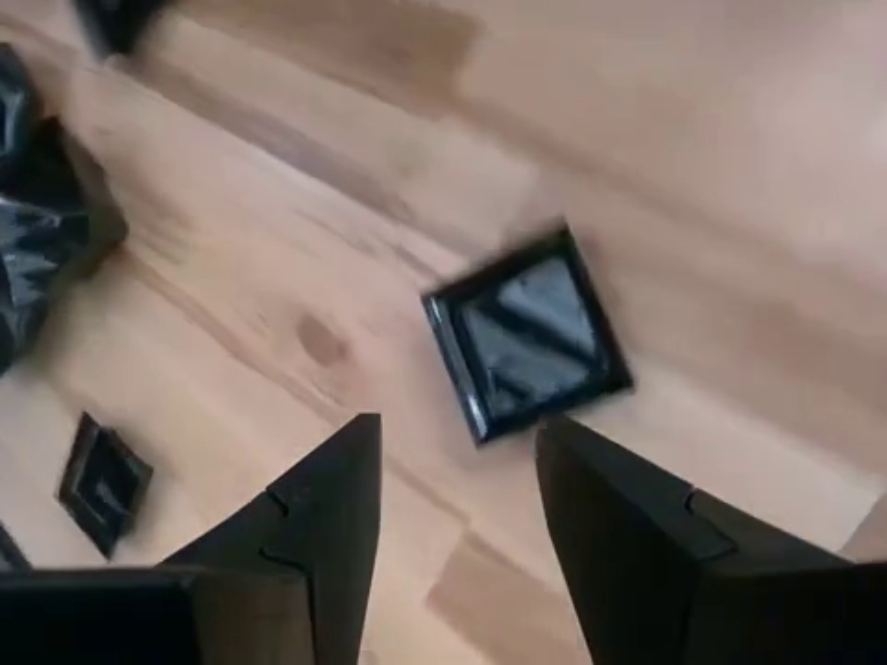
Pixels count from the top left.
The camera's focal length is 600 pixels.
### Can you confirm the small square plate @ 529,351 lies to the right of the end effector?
Yes

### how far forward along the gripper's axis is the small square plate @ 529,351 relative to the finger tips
10.6cm from the fingertips.

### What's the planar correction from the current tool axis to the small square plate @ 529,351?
You'd move 3.2cm right and 2.8cm down.

